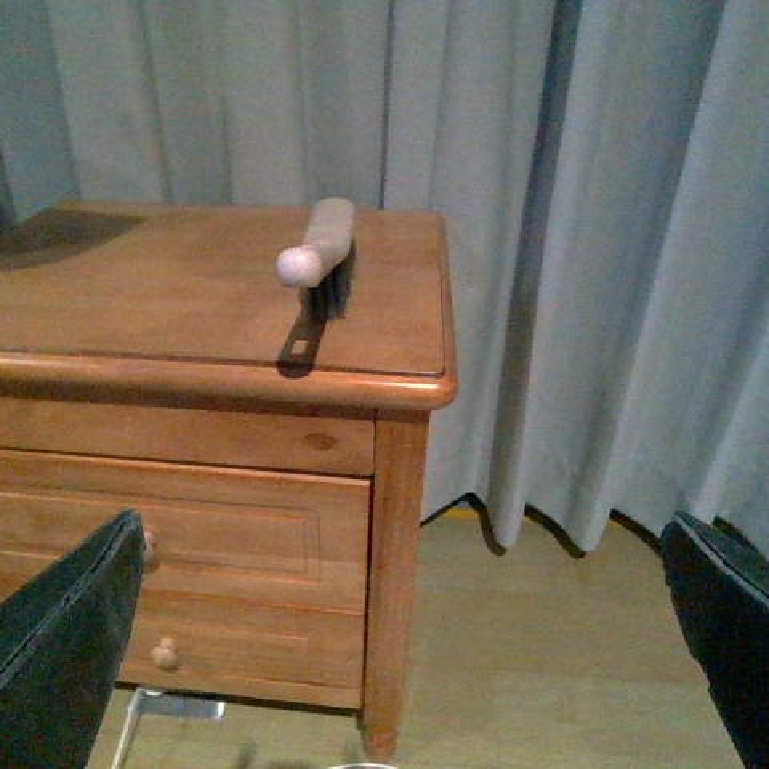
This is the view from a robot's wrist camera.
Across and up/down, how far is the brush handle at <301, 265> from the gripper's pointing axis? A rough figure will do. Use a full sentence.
The in-plane displacement from the gripper axis to the brush handle at <301, 265> amounts to 4 centimetres to the left and 6 centimetres down.
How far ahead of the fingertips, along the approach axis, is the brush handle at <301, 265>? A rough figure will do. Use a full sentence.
In the gripper's forward direction, the gap from the tips to the brush handle at <301, 265> measures 30 centimetres.
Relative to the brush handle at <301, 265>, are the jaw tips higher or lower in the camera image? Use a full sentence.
The jaw tips are lower in the camera image.
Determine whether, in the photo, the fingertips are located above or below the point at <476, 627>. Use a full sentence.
In the photo, the fingertips are above the point at <476, 627>.
